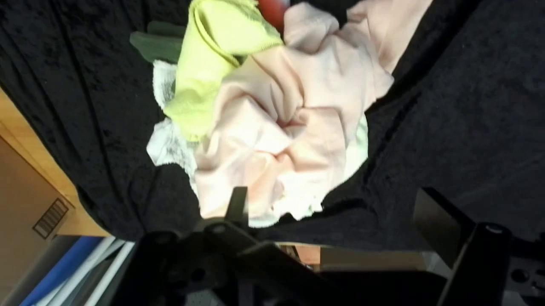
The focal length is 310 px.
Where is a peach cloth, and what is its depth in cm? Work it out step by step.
Location: (296, 97)
Edges: (237, 68), (356, 128)
Apparent span = sqrt((356 - 237)**2 + (128 - 68)**2) = 133 px
Real span ~ 13.5 cm
Distance from the camera = focal length * real span / apparent span = 310 * 13.5 / 133 = 31.5 cm
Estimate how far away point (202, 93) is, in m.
0.327
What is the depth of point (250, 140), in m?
0.284
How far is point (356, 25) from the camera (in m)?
0.318
